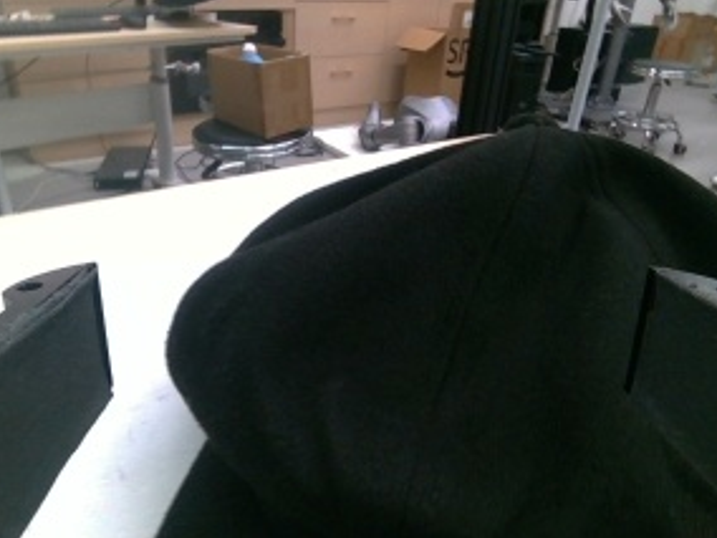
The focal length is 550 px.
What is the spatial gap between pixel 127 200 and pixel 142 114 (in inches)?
65.43

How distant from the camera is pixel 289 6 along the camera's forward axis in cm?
266.1

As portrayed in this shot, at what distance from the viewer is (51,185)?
2087 mm

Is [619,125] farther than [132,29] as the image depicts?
Yes

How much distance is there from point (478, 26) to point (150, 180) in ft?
4.593

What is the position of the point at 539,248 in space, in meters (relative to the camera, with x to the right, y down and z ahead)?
(0.053, -0.006, 0.168)

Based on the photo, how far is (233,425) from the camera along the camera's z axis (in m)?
0.150

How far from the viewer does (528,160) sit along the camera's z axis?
0.173 m

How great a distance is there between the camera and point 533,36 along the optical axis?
3600 millimetres

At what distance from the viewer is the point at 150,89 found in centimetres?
184.1

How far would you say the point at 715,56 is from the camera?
4089 millimetres

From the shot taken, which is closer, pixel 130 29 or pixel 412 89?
pixel 130 29

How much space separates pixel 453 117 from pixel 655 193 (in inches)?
92.91

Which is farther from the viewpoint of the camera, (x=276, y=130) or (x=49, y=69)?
(x=49, y=69)

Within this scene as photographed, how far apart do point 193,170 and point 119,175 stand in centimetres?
30.4

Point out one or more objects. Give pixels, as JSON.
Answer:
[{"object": "cap", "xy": [435, 337]}]

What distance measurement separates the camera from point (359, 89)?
10.100ft

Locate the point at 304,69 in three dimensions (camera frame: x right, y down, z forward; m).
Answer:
(-0.134, -0.485, 1.316)
